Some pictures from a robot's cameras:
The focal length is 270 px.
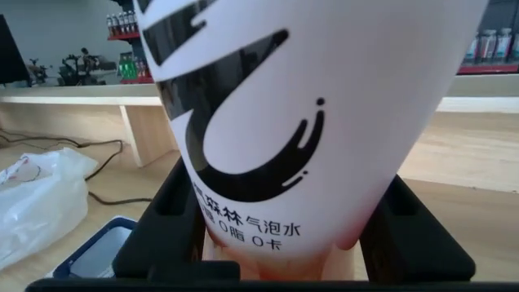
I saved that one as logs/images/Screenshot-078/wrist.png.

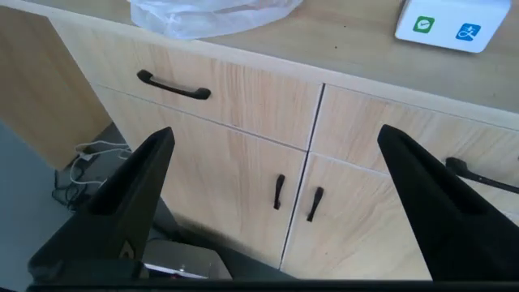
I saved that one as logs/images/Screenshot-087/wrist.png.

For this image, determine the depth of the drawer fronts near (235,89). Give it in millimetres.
371 mm.

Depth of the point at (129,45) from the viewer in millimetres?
386 mm.

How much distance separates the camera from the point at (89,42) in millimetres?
417 mm.

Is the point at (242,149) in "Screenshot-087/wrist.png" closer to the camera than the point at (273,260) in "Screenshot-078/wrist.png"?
No.

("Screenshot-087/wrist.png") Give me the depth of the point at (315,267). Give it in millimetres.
847 mm.

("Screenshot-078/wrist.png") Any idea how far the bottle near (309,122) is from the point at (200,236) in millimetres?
54 mm.

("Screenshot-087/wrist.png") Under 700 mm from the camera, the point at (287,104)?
Yes.

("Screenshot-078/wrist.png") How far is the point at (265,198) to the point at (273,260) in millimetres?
27 mm.

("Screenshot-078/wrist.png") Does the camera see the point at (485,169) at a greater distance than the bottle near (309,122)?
Yes.

